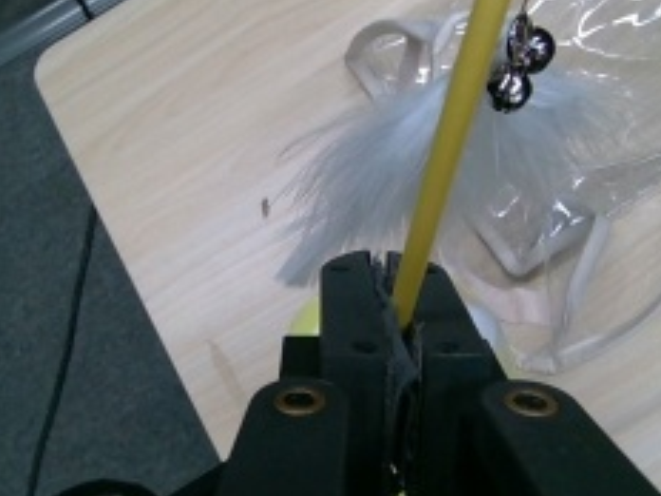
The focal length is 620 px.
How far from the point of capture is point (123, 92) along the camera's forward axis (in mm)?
494

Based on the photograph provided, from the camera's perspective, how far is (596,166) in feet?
1.394

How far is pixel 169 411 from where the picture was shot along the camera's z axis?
1.085 m

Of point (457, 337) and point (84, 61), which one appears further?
point (84, 61)

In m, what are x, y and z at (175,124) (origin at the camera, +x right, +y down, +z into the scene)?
(-0.120, -0.095, 0.481)

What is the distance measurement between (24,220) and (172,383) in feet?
1.481

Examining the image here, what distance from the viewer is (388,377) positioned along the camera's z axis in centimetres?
8.8

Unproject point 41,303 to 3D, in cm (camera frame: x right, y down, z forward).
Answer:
(-55.1, 10.6, 116.7)

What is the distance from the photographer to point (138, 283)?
17.87 inches

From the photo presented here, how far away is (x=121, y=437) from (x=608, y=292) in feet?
3.066

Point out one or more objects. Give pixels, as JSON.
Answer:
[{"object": "thin yellow wire stem", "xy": [451, 132]}]

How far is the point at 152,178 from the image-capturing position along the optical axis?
473 millimetres

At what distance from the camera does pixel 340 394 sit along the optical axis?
7.6 centimetres

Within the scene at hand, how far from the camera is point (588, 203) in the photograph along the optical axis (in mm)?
417

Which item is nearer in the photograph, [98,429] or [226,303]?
[226,303]

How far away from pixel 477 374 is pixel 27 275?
1.257 metres

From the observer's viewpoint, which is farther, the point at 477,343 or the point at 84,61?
the point at 84,61

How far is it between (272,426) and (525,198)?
0.383 meters
